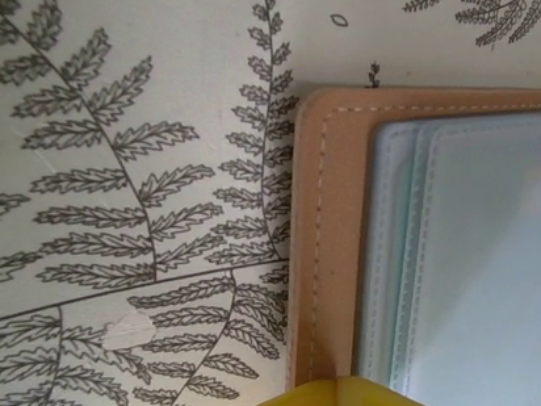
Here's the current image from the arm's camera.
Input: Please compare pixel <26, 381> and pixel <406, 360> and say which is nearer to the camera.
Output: Pixel <26, 381>
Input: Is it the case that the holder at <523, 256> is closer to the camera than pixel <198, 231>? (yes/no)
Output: No
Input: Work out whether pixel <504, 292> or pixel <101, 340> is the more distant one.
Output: Pixel <504, 292>
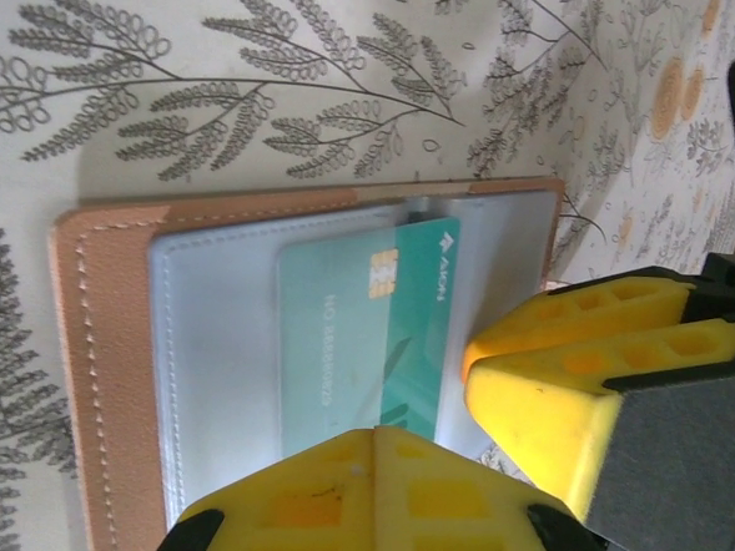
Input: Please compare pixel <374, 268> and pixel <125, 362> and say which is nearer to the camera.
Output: Pixel <125, 362>
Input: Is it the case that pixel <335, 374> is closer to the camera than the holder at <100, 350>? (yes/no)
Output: No
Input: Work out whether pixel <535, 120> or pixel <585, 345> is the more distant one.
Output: Pixel <535, 120>
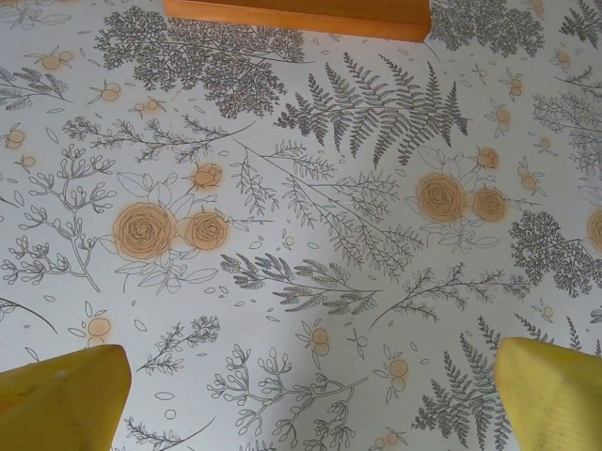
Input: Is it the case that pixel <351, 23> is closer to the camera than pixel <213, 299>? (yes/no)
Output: No
